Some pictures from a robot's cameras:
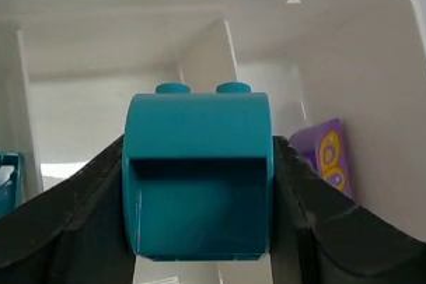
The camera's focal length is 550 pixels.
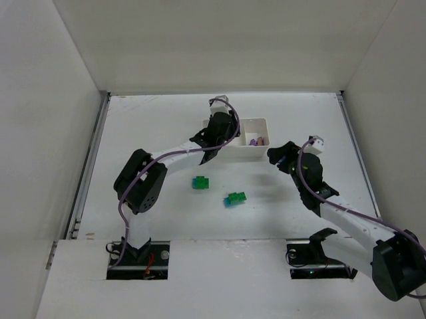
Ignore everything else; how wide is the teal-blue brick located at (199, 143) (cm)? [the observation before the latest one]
Looks like 3.2 cm.
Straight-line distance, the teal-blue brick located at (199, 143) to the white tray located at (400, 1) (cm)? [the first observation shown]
Approximately 17.6 cm.
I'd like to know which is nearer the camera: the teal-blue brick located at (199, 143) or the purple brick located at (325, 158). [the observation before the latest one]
That's the teal-blue brick.
